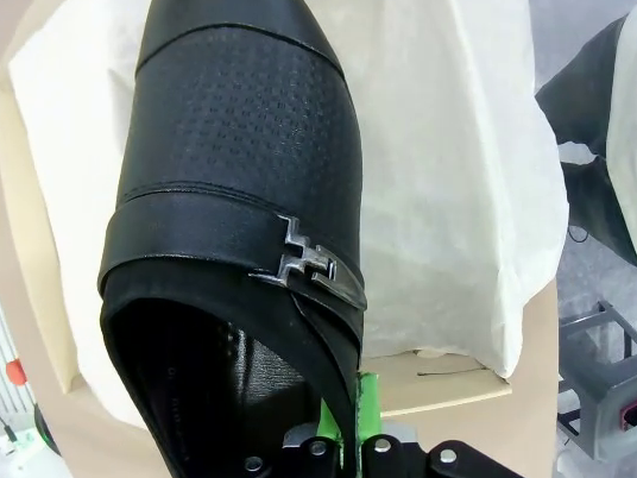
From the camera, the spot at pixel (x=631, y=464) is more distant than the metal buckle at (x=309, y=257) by 41 inches.
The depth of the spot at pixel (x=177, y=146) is 5 inches.
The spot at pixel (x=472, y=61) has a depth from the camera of 8 inches.
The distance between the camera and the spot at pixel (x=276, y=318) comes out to 4 inches.
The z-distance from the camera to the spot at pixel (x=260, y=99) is 5 inches.
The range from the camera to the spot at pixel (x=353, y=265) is 5 inches.
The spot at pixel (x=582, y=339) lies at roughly 45 inches from the camera.
